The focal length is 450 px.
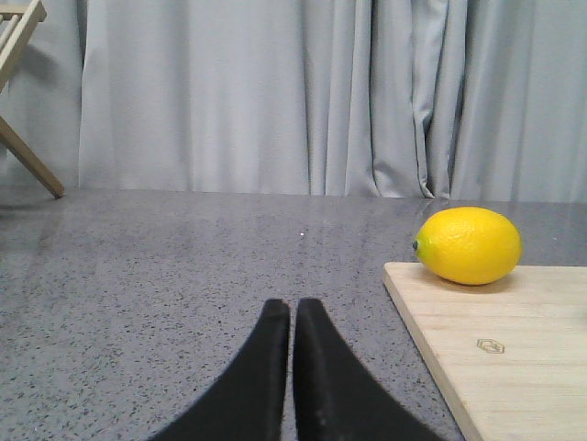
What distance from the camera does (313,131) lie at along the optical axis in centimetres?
74.6

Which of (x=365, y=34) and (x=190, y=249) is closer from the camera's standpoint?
(x=190, y=249)

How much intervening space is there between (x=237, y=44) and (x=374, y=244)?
388 mm

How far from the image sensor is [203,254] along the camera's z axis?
48.8cm

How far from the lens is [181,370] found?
0.968ft

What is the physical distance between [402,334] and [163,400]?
0.176m

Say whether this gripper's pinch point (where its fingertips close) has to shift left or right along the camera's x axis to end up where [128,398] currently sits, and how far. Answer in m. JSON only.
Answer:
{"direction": "left", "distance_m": 0.097}

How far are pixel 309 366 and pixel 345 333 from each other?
0.270m

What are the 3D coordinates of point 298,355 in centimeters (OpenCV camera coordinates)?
(0.1, 3.3, 9.9)

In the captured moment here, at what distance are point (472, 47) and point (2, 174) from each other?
0.772 metres

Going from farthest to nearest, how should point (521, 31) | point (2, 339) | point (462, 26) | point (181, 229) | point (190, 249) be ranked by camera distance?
1. point (521, 31)
2. point (462, 26)
3. point (181, 229)
4. point (190, 249)
5. point (2, 339)

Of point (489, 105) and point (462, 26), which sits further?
point (489, 105)

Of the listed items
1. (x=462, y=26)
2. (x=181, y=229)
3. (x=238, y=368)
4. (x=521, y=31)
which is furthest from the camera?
(x=521, y=31)

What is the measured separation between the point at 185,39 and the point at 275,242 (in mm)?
381

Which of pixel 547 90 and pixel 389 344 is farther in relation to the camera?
pixel 547 90

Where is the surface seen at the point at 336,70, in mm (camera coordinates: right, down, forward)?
(65, -202, 696)

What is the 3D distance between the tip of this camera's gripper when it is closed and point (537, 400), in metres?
0.205

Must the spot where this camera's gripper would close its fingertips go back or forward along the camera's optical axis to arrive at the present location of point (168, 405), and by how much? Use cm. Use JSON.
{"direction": "forward", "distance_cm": 14.7}

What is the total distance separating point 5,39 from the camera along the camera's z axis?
57.6cm

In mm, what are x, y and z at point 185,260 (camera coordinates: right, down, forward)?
(-113, 61, 470)

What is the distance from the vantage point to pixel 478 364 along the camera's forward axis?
11.08 inches

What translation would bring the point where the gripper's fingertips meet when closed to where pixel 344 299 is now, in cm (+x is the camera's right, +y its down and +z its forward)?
(4.5, 5.2, 28.0)

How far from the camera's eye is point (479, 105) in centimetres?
71.4

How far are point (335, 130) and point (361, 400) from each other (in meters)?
0.670

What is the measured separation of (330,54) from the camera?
0.699m

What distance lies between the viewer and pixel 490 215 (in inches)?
14.83

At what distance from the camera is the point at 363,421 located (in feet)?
0.217
